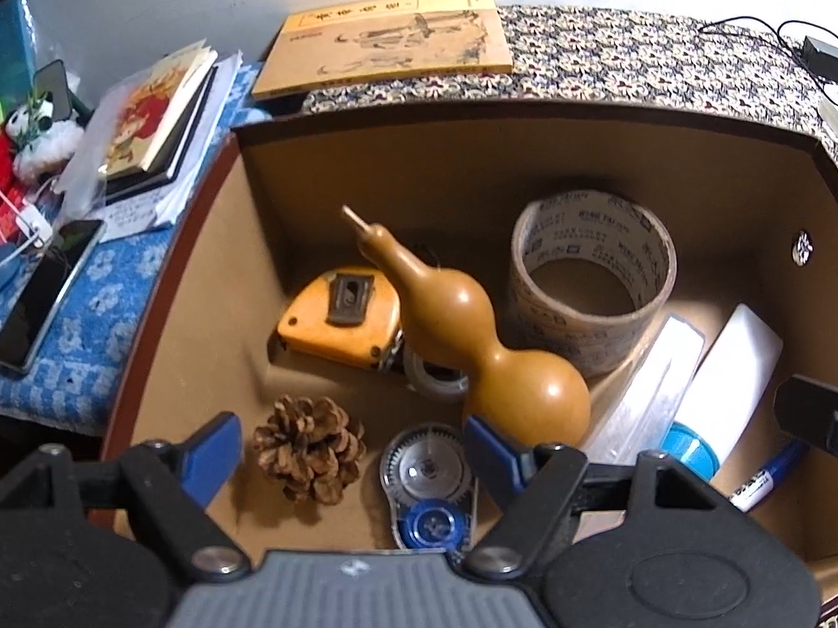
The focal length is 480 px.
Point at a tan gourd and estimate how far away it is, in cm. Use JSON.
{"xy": [529, 395], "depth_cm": 17.7}
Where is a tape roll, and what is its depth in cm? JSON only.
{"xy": [590, 226], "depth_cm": 23.3}
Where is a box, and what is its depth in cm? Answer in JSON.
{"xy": [448, 176], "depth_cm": 22.6}
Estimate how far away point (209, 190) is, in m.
0.20
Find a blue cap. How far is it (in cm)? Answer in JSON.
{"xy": [433, 525], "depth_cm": 19.5}
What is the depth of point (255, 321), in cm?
25.1
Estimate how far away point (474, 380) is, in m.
0.19
